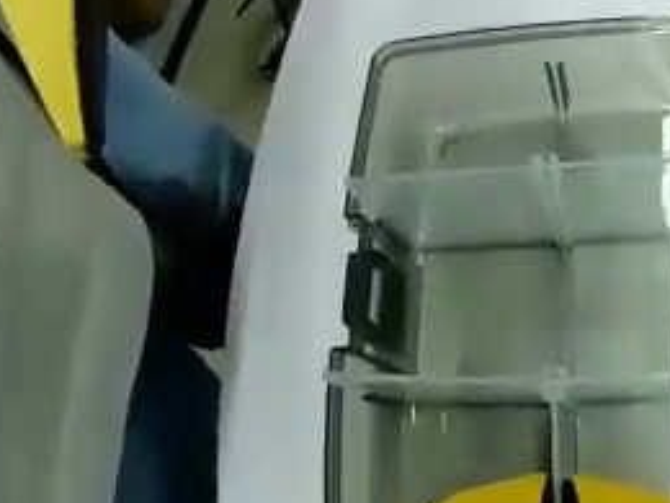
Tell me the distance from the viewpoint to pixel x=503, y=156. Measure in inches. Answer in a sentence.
From the lens, pixel x=503, y=156 is about 7.4in away.

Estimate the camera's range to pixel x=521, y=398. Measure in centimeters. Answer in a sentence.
The distance between the lens and pixel x=521, y=398 is 15.2cm.

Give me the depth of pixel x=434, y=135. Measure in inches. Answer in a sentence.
Looking through the camera, pixel x=434, y=135 is about 8.0in away.

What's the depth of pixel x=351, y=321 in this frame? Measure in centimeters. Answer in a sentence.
Measured from the camera, pixel x=351, y=321 is 14.8cm away.

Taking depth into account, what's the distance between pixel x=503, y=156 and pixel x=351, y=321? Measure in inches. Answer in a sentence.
The 3D distance between pixel x=503, y=156 and pixel x=351, y=321 comes to 3.5in.

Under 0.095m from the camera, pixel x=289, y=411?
nope

